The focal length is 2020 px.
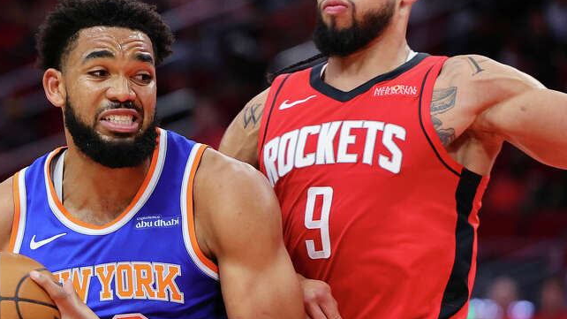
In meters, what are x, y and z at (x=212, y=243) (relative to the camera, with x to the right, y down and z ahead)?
(-0.24, 0.29, 6.94)

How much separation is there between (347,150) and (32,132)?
16253 millimetres

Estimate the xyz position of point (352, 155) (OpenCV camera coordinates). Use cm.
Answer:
(26, -2, 767)

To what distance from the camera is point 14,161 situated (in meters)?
21.9

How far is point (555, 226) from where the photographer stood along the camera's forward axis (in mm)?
20174

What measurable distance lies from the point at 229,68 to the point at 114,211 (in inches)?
640

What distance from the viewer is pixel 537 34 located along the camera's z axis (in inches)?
937

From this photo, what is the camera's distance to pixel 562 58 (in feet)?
75.4

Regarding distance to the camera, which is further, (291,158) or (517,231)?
(517,231)

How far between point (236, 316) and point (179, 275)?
1.15ft

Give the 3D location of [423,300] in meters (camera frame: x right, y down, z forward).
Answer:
(0.52, 0.52, 7.46)

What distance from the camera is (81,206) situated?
734cm

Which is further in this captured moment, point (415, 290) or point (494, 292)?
point (494, 292)

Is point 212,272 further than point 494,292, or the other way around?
point 494,292

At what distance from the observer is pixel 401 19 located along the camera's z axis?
8114mm

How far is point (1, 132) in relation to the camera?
75.2 feet

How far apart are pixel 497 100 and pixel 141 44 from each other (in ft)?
4.34

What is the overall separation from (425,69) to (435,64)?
0.16 ft

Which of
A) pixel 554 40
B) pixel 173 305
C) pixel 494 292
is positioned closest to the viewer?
pixel 173 305

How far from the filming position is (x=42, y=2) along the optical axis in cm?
2681

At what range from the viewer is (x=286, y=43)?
25204 millimetres

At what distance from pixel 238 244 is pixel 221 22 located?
2032 cm

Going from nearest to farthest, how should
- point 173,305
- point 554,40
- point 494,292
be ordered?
point 173,305 < point 494,292 < point 554,40
